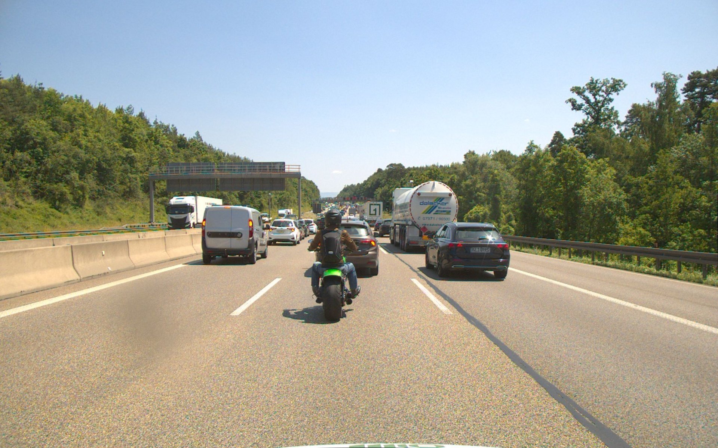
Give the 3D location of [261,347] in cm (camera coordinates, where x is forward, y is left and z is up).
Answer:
(720, 124, -145)

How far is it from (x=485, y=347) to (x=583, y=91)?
252ft

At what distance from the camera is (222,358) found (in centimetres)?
666

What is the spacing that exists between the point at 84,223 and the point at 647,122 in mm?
61577

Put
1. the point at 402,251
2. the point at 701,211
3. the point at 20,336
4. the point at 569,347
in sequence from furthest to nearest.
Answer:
the point at 701,211 → the point at 402,251 → the point at 20,336 → the point at 569,347

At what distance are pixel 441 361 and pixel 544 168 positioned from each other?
2253 inches

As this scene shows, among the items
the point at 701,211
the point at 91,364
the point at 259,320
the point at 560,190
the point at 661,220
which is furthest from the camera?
the point at 560,190

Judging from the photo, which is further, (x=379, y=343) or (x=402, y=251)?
(x=402, y=251)

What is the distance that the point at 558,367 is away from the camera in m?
6.37

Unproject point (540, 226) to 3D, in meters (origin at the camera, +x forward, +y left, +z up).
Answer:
(67.87, -19.69, -0.63)

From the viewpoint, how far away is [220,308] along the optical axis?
33.9 feet

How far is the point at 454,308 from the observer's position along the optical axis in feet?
35.2

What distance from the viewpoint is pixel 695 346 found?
753 cm

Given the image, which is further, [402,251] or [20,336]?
[402,251]

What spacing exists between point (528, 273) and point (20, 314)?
43.7 feet

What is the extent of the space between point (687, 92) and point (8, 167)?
250ft

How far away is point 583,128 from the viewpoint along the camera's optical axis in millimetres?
77057

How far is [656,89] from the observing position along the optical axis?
59190 millimetres

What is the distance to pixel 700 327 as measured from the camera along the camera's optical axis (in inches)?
349

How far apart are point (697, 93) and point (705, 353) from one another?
7009cm

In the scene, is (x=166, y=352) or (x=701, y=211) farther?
(x=701, y=211)

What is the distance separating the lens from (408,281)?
15226mm

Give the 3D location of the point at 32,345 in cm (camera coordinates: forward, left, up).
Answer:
(739, 406, -146)
